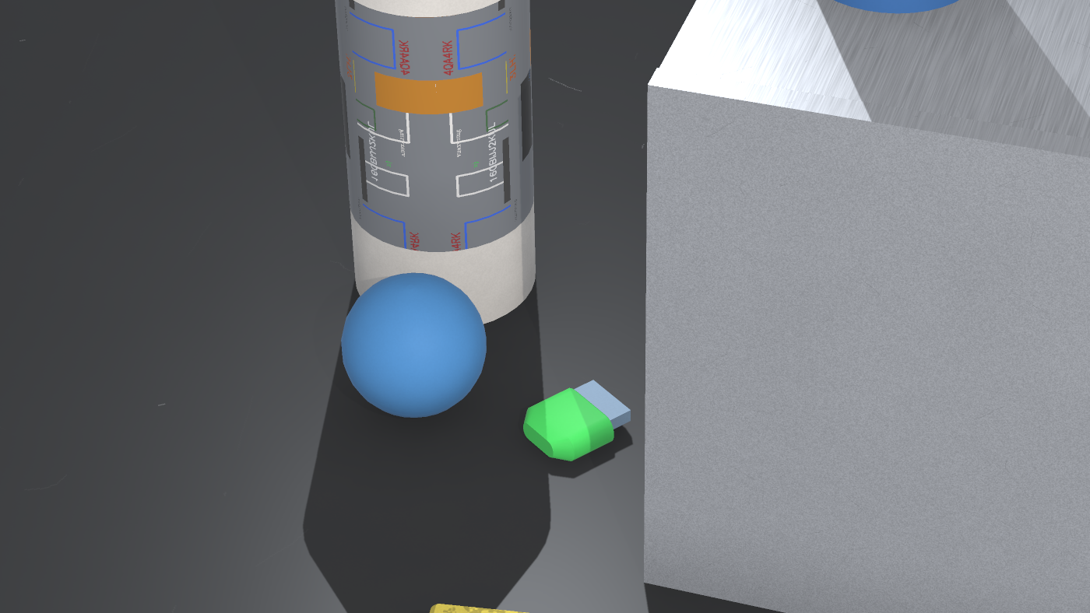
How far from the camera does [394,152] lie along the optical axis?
1.087 meters

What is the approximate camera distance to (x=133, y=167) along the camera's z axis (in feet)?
4.047

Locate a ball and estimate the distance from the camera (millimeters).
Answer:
(413, 345), 1054 millimeters

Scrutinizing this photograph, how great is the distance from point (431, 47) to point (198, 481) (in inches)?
7.45

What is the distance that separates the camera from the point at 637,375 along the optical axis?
111.1 centimetres

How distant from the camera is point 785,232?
2.953 feet

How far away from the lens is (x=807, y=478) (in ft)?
3.148

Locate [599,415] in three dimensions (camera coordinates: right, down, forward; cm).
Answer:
(2.1, 4.2, 107.2)

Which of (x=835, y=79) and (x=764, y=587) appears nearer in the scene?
(x=835, y=79)

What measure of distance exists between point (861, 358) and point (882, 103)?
0.094 meters

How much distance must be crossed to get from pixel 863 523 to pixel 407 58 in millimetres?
254

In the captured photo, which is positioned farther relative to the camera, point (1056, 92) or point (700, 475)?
point (700, 475)

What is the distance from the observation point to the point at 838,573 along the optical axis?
0.981 metres

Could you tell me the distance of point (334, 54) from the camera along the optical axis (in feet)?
4.285

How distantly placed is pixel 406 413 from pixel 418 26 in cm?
15.0

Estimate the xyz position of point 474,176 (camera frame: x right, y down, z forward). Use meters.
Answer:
(-0.028, -0.051, 1.093)

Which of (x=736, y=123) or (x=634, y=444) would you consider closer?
(x=736, y=123)

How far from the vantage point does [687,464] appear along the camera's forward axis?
0.974 meters
